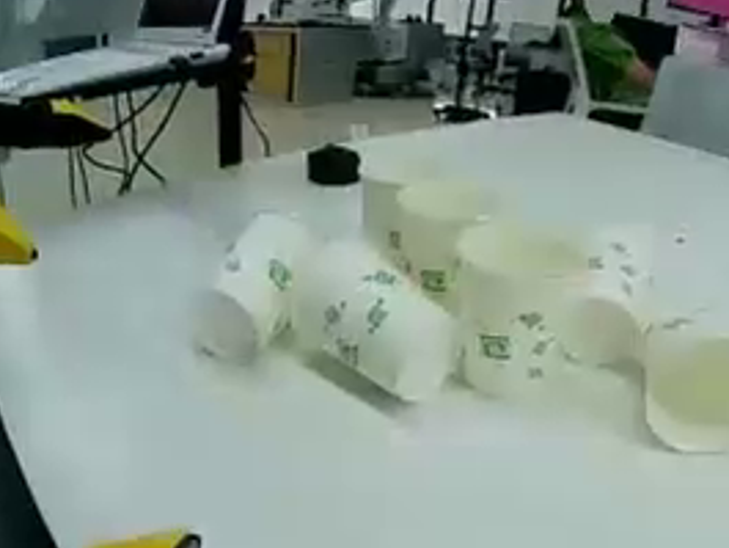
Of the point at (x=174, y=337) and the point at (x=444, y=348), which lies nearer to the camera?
The point at (x=444, y=348)
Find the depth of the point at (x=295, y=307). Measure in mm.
About 350 mm
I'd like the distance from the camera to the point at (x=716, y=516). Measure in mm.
About 223 mm
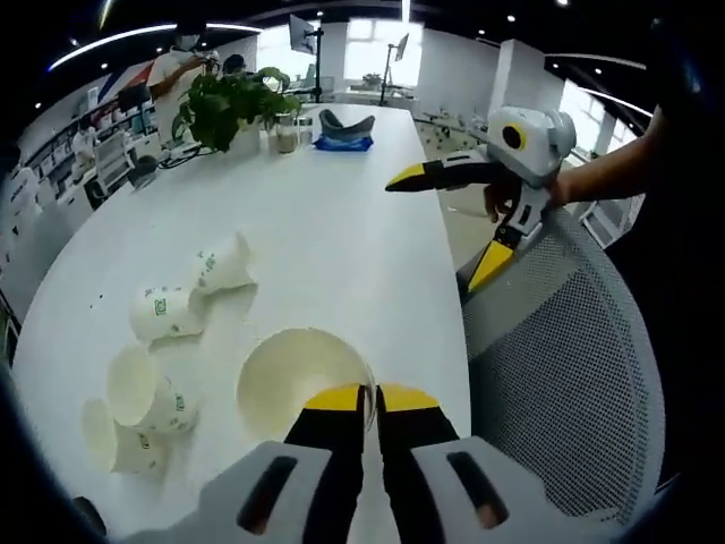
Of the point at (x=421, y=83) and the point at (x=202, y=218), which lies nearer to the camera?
The point at (x=202, y=218)
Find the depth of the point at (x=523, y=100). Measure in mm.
About 2792 mm
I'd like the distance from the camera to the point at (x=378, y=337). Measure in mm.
About 260 mm
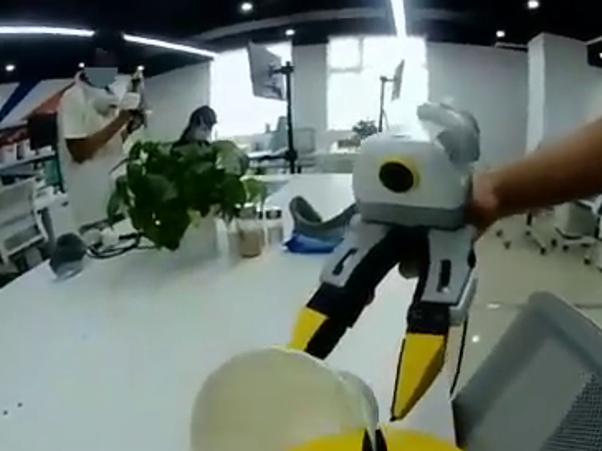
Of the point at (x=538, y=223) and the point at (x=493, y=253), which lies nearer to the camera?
The point at (x=493, y=253)
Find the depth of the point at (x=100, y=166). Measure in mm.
About 1352 mm
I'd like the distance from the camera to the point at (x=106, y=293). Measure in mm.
About 708 mm
